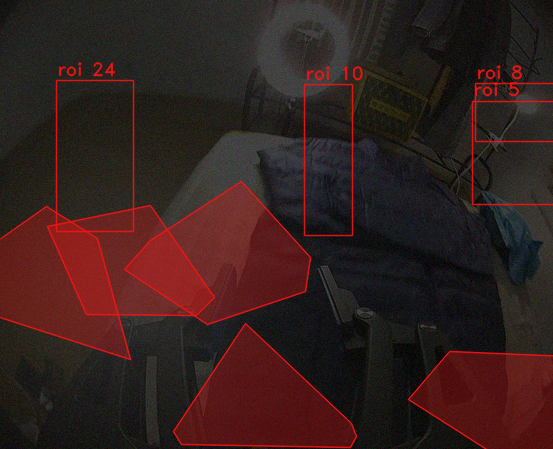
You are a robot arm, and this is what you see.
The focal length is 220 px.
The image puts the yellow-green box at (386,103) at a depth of 804 mm.
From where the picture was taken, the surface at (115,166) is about 806 mm away.
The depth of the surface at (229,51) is 1088 mm.
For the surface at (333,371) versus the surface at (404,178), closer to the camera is the surface at (333,371).
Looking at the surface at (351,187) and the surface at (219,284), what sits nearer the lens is the surface at (219,284).
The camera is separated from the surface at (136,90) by 1294 mm.
